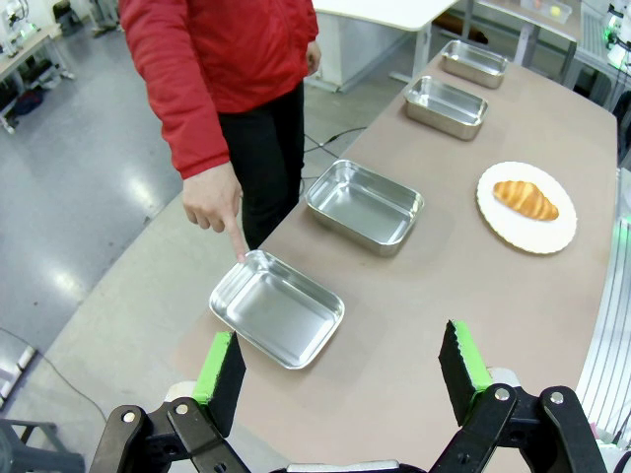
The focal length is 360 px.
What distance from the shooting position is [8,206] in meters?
2.09

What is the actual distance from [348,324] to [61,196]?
2.43m

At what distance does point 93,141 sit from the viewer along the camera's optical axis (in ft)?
7.68

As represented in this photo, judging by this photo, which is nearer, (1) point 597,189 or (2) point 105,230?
(1) point 597,189

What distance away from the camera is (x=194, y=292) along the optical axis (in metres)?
1.61

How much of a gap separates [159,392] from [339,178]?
1.27 meters

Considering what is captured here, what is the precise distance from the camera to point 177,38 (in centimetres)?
47.5

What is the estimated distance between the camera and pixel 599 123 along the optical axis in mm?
756

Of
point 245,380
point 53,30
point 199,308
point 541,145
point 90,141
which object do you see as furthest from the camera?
point 53,30

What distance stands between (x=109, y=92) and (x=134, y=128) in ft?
2.85

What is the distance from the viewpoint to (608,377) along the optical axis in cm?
55.2

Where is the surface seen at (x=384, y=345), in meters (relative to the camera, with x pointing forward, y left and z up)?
(0.520, -0.103, -0.157)

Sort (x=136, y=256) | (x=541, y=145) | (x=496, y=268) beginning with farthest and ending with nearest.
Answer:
(x=136, y=256), (x=541, y=145), (x=496, y=268)

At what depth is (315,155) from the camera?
199.4cm

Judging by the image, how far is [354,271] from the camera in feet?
1.93

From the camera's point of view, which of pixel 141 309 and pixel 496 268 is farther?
pixel 141 309

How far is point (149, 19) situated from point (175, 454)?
598 mm

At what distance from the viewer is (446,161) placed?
27.77 inches

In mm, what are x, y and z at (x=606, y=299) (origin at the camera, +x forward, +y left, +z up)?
(644, -693, -136)

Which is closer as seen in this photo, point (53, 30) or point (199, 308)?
point (199, 308)

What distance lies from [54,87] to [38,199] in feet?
6.79

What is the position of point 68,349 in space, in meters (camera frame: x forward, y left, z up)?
(1.478, 1.276, -0.555)

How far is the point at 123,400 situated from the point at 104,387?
0.14 m
